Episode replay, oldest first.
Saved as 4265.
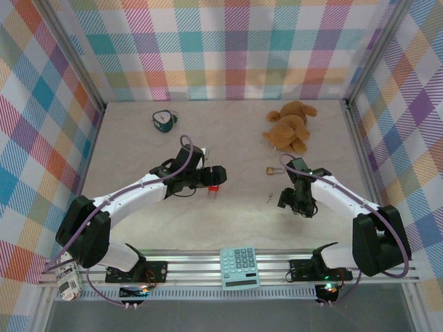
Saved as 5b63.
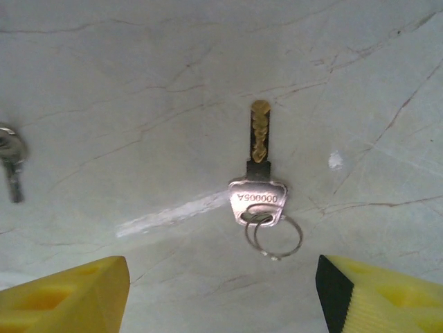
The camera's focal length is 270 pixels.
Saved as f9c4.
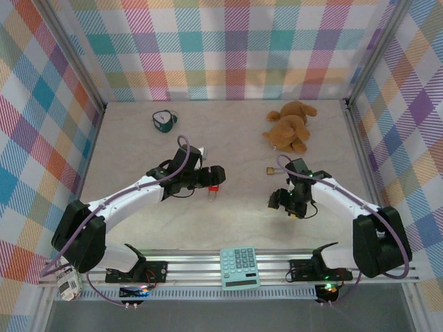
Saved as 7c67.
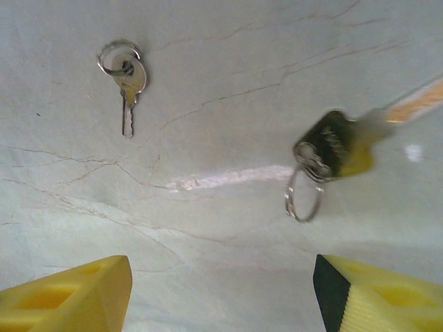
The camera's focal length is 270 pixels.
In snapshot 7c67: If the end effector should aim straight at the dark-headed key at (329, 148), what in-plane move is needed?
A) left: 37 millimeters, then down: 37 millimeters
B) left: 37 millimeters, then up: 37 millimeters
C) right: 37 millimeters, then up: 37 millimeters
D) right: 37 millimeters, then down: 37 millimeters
C
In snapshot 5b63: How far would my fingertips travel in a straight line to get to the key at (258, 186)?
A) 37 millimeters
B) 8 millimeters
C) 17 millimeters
A
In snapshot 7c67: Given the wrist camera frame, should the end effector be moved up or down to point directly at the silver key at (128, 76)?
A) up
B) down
A
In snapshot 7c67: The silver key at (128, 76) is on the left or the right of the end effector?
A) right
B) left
B
